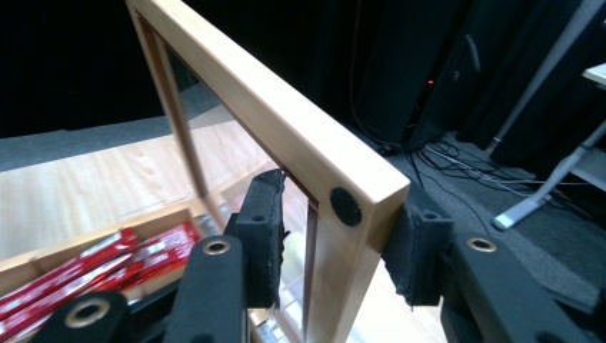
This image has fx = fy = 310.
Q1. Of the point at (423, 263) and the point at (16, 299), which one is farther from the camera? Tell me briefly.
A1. That would be the point at (16, 299).

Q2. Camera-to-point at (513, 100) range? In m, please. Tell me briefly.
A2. Maybe 1.77 m.

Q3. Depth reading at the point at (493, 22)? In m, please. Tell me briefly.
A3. It's about 1.41 m away.

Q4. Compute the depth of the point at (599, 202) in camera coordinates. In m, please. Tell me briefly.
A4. It's 1.62 m away.

